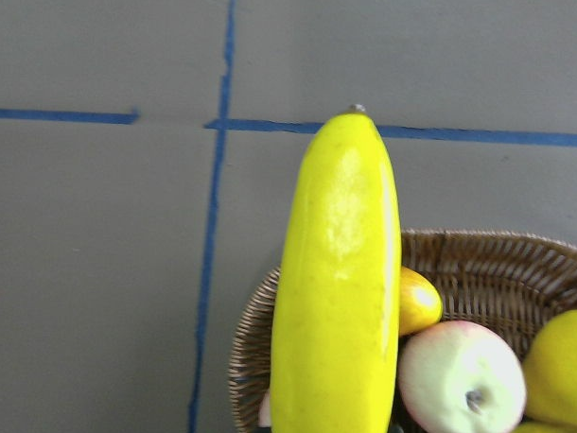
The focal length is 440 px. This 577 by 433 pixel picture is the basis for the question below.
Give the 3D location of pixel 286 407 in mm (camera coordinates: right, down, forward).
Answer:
(-1, 55, 127)

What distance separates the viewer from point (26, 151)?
1.457 feet

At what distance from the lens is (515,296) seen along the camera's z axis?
343mm

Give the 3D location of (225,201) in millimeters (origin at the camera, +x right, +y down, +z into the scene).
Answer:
(-58, -13, 400)

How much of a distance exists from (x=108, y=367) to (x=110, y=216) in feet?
0.47

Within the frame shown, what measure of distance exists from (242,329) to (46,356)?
220 mm

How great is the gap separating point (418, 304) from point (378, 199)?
0.638 ft

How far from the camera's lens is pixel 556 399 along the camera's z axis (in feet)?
0.93

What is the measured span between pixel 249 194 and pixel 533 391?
0.27 metres

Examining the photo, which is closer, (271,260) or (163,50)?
(271,260)

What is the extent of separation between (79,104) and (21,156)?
3.25 inches

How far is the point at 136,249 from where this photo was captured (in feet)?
1.36

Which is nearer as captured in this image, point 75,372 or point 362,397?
point 362,397

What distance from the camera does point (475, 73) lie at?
0.37 metres

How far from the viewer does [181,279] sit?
403 mm

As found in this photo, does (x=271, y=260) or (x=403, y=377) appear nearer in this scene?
(x=403, y=377)

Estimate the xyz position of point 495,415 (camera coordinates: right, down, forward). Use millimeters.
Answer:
(130, 125, 275)

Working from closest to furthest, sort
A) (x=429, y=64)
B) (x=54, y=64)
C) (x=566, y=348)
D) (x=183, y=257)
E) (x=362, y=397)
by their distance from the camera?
(x=362, y=397) → (x=566, y=348) → (x=429, y=64) → (x=183, y=257) → (x=54, y=64)

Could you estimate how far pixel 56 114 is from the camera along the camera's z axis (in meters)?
0.44

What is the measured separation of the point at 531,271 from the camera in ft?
1.08

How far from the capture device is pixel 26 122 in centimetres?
44.6

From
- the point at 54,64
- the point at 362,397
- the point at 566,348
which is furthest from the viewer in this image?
the point at 54,64

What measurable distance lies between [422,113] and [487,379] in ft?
0.70
